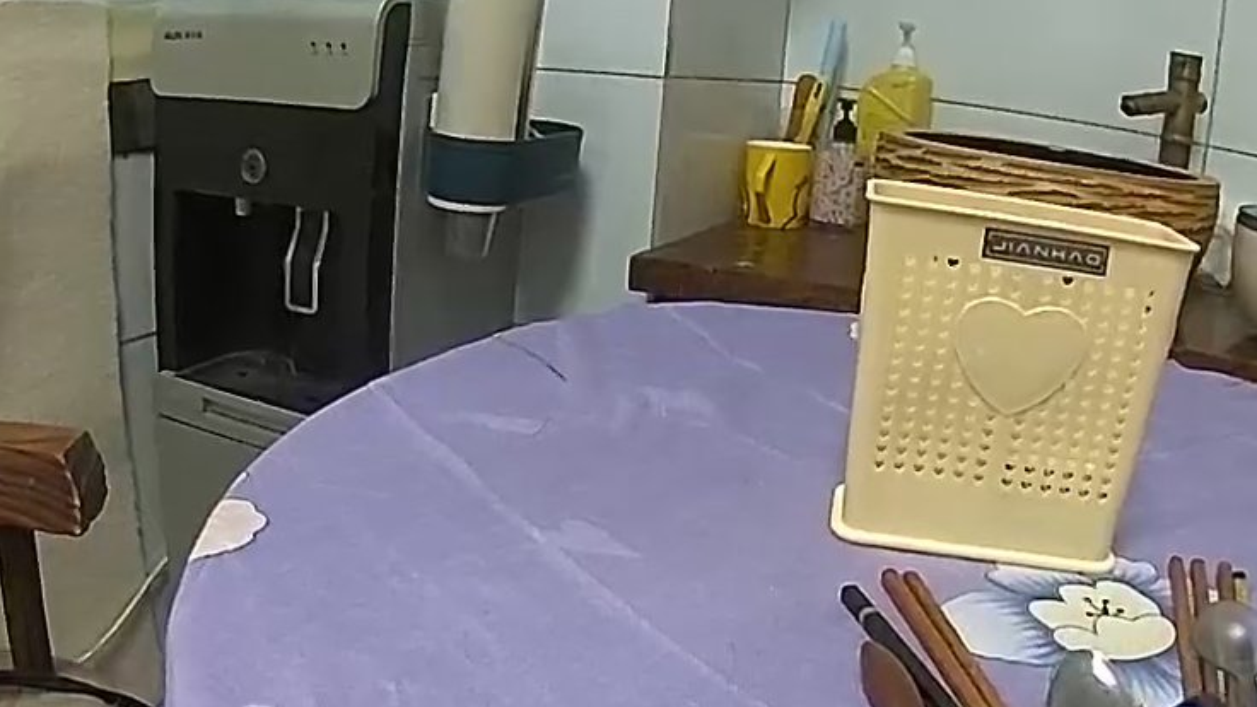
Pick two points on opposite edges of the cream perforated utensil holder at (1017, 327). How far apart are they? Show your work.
True size ≈ 13.0 cm
Opposite edges: (858, 358), (1152, 402)
Size in the image = sqrt((1152 - 858)^2 + (402 - 358)^2) = 297 px
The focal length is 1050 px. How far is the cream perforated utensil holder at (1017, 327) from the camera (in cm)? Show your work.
Distance from the camera = focal length * true size / size in the image = 1050 * 13.0 / 297 = 46.0 cm
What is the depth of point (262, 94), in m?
0.892
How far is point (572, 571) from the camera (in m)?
0.413
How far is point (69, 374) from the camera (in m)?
0.938
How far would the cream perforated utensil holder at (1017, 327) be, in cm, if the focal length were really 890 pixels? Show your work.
Distance from the camera = focal length * true size / size in the image = 890 * 13.0 / 297 = 39.0 cm
